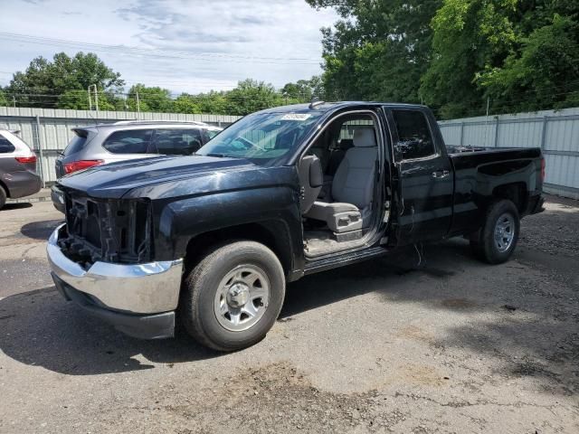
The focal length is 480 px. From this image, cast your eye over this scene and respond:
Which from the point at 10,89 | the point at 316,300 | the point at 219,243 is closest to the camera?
the point at 219,243

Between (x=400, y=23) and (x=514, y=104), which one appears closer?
(x=514, y=104)

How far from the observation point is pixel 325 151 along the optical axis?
19.5 feet

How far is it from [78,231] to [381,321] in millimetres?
2824

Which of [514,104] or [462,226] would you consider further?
[514,104]

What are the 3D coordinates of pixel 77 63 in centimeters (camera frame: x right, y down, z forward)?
(-2807, -2029, 6303)

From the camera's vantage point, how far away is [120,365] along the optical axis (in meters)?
3.61

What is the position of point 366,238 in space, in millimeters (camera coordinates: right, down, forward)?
(777, 214, 4789)

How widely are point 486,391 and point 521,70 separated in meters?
15.5

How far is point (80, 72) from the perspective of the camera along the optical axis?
2472 inches

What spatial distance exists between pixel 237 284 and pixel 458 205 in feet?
9.77

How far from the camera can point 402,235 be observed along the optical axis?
4883 millimetres

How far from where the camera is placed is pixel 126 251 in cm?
339

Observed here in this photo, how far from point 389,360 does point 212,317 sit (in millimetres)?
1398

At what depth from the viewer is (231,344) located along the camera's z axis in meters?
3.69

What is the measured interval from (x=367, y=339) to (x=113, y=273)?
2.13 m

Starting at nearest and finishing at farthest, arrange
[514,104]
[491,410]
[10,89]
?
[491,410]
[514,104]
[10,89]

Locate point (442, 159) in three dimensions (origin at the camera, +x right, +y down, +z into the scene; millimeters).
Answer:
(1701, -637, 5285)

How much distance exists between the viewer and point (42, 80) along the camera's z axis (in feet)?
199

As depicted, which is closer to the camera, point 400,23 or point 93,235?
point 93,235

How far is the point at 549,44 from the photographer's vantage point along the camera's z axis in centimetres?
1503

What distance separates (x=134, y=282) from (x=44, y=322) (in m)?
1.80

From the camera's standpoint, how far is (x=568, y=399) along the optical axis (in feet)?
10.3
